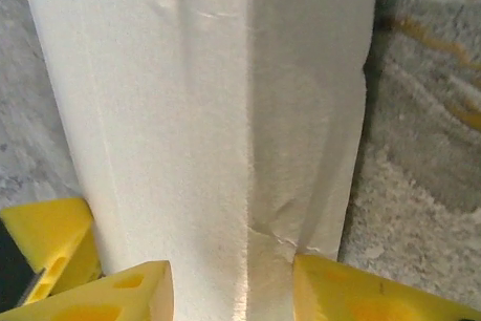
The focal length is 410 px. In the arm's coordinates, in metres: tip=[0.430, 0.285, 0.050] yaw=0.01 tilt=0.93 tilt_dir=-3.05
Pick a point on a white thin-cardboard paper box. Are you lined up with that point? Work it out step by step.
White thin-cardboard paper box: pixel (202, 7)
Where the gripper would land if lowered straight down: (239, 274)
Gap right in the picture ~ -0.008 m
Gap up in the picture ~ 0.060 m
Picture right, in the arm's axes = (cos(yaw), sin(yaw)) = (cos(0.01), sin(0.01)) = (1.000, 0.010)
Picture up, in the arm's axes = (-sin(yaw), cos(yaw)) = (-0.010, 1.000)
Move = gap right * picture right + gap up * picture up = -0.008 * (1.000, 0.010) + 0.060 * (-0.010, 1.000) = (-0.009, 0.060) m
New position = tip + move = (0.430, 0.285) + (-0.009, 0.060) = (0.421, 0.345) m
Distance to move = sqrt((-0.009)**2 + 0.060**2) = 0.061 m
Lined up (within 0.02 m)? 0.061 >= 0.02, so no
